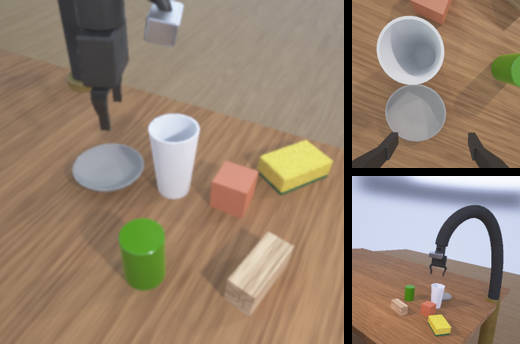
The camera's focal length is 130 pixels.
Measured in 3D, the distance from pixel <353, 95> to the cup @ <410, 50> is one hundred forty-eight millimetres.
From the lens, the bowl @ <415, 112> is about two hundred sixty-five millimetres away.
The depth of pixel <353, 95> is two hundred sixty-seven millimetres.
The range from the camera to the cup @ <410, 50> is two hundred twenty-seven millimetres.
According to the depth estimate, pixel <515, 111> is two hundred sixty millimetres from the camera.
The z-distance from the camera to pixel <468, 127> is two hundred seventy millimetres.
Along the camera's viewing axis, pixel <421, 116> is two hundred sixty-five millimetres out.
